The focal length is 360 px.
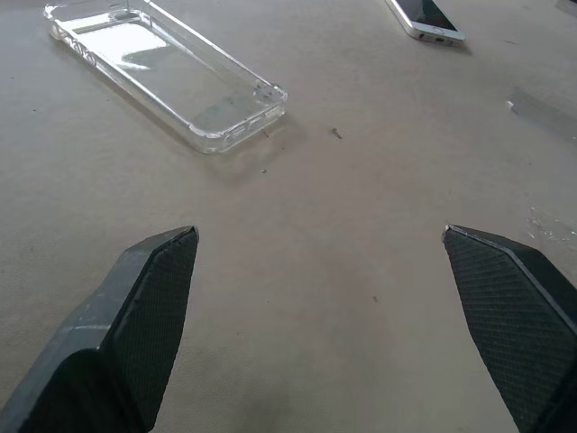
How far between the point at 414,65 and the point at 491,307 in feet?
0.756

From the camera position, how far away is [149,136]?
15.5cm

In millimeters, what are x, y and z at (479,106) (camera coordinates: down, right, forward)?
(-76, 132, 243)

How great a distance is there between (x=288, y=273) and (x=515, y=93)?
25.1 cm

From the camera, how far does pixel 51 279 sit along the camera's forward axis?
10.8 cm

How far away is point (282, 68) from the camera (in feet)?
0.704

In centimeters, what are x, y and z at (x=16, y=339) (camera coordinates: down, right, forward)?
(3.4, -7.5, 9.7)

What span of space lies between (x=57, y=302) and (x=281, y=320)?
0.226 feet

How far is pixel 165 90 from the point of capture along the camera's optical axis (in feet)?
0.573

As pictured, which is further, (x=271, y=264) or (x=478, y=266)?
(x=271, y=264)

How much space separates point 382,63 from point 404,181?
118mm

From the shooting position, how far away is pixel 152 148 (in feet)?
0.497

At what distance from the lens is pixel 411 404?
0.109 meters

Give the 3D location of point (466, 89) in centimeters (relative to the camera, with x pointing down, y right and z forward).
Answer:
(-9.2, 12.9, 25.4)

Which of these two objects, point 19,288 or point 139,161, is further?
point 139,161

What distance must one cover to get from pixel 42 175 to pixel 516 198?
0.732 feet

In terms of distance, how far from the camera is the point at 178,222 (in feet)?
0.433

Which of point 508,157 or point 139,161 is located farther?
point 508,157

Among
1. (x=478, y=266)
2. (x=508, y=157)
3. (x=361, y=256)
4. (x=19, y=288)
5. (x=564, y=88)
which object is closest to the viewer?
(x=478, y=266)

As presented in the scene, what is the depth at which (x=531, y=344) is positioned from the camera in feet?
0.215

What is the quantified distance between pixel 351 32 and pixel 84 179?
8.85 inches

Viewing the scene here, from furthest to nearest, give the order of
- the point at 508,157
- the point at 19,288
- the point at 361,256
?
the point at 508,157 → the point at 361,256 → the point at 19,288

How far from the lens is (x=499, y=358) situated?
0.074 m
